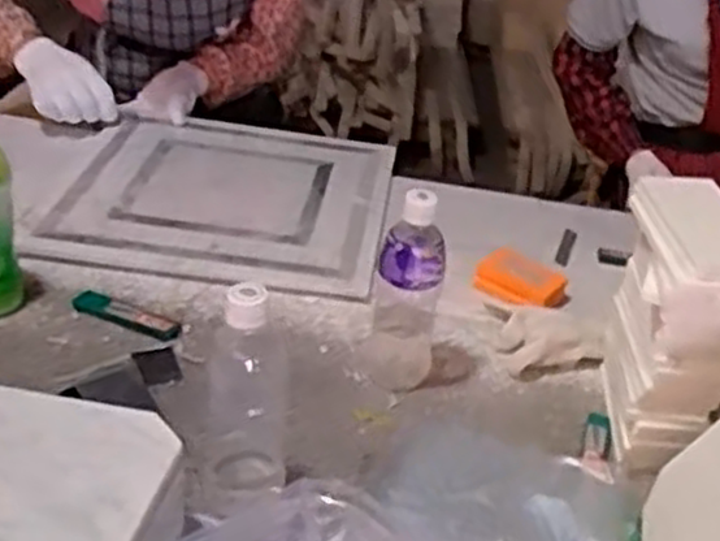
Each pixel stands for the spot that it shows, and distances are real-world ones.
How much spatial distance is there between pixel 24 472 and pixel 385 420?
0.34 m

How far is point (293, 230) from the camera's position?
3.923ft

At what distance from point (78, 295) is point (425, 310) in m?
0.38

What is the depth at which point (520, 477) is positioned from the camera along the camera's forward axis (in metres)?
0.87

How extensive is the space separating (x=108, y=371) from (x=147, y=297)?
147 millimetres

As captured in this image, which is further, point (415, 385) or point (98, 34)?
point (98, 34)

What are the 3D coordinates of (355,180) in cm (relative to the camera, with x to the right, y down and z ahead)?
(-0.4, -12.5, 132.6)

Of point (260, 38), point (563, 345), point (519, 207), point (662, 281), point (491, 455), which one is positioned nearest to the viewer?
point (662, 281)

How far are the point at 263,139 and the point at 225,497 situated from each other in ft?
2.36

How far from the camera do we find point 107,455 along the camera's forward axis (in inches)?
28.71

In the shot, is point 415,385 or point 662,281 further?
point 415,385

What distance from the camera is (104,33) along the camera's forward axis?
1.58m

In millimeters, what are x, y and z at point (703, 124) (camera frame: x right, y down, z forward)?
(534, -227, 1429)

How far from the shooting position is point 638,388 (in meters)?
0.86

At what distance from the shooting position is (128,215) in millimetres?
1189

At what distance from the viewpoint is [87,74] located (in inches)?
54.90

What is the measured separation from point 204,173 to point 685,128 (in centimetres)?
74.6

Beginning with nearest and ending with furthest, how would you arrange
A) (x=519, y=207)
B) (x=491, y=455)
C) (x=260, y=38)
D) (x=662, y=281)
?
1. (x=662, y=281)
2. (x=491, y=455)
3. (x=519, y=207)
4. (x=260, y=38)

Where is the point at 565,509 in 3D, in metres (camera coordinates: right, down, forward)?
(0.184, 0.212, 0.840)

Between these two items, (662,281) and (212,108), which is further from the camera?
(212,108)

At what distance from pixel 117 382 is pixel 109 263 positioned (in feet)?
0.73

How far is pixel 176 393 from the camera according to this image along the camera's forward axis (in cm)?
95.1

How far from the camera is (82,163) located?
4.461 ft
